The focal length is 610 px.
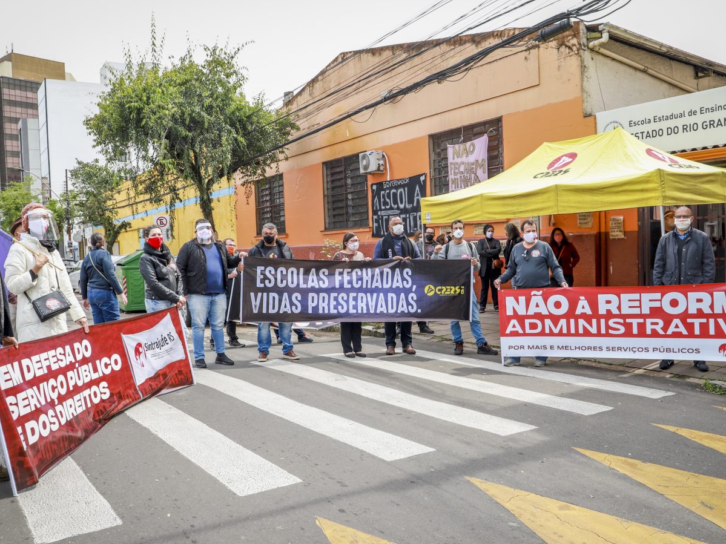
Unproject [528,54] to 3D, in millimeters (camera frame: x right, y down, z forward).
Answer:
(3672, -4824, 13657)

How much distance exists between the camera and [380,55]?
1796cm

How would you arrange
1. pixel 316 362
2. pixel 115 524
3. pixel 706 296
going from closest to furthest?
pixel 115 524
pixel 706 296
pixel 316 362

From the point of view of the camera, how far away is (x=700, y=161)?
11.5 metres

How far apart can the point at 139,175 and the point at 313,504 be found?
60.8ft

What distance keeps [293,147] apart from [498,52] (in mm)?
9122

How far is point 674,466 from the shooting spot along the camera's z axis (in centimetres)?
439

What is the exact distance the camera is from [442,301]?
30.6 ft

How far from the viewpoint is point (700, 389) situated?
6.72 m

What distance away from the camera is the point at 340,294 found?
9.31m

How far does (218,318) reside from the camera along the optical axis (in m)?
8.52

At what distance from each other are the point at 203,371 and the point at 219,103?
12.1 m

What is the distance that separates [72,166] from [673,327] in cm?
7537

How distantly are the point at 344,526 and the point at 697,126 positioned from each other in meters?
10.7

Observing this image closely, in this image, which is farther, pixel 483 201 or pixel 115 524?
pixel 483 201

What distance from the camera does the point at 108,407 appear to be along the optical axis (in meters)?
5.54

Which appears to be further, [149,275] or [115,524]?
[149,275]

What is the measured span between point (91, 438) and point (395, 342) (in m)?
5.63

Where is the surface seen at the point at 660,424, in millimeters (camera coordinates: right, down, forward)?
(2647, 1356, 5398)

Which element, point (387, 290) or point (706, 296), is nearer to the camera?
point (706, 296)

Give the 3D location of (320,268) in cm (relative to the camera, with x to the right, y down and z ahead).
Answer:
(-65, -5, 937)

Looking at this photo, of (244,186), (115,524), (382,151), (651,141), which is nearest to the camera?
(115,524)

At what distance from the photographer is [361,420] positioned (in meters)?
5.72
